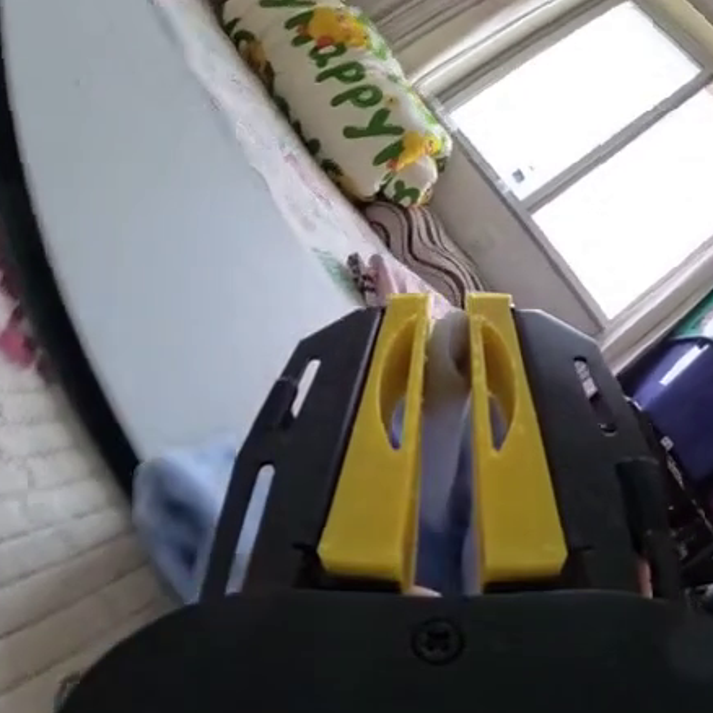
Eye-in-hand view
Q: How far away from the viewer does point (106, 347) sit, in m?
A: 0.235
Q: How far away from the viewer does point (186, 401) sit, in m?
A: 0.266
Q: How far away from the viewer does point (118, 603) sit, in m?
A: 0.166
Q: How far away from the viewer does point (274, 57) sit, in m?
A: 1.545
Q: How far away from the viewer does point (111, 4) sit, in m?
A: 0.534
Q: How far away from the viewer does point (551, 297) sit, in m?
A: 2.009
